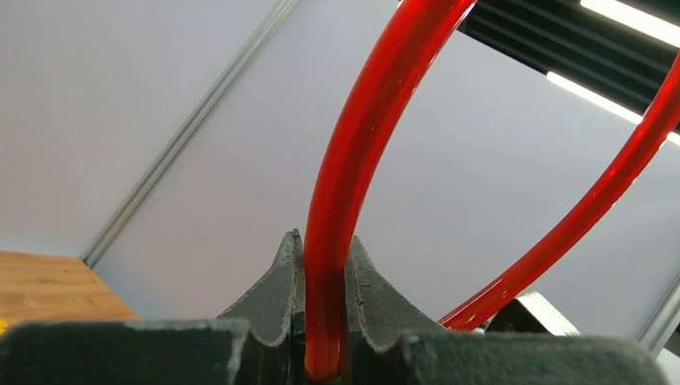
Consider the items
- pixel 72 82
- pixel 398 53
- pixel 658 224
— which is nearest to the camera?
pixel 398 53

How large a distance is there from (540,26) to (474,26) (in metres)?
0.429

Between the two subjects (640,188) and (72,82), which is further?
(640,188)

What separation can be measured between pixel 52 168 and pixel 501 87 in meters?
0.901

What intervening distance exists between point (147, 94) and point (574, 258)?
90.5 centimetres

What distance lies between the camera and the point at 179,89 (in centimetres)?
93.3

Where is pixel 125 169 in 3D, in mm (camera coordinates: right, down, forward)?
(-481, -52, 928)

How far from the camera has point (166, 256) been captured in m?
0.951

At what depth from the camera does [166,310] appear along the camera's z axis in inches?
36.23

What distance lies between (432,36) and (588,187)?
85.0cm

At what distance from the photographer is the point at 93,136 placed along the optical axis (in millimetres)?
810

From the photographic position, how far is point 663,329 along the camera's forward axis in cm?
72.4

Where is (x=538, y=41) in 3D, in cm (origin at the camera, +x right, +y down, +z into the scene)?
(120.0, -91.4, 254.5)

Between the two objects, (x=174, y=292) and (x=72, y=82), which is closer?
(x=72, y=82)

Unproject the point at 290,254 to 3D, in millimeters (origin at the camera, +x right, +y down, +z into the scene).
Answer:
(-14, 18, 121)

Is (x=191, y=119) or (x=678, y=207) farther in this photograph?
(x=191, y=119)

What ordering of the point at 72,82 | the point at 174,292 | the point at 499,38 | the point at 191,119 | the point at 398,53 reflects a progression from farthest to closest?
1. the point at 499,38
2. the point at 191,119
3. the point at 174,292
4. the point at 72,82
5. the point at 398,53

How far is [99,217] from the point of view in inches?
36.89

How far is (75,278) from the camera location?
84.0cm

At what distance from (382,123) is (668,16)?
2.562m

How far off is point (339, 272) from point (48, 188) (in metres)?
0.877

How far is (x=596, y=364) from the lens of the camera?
0.110 ft

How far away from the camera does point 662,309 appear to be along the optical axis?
28.85 inches
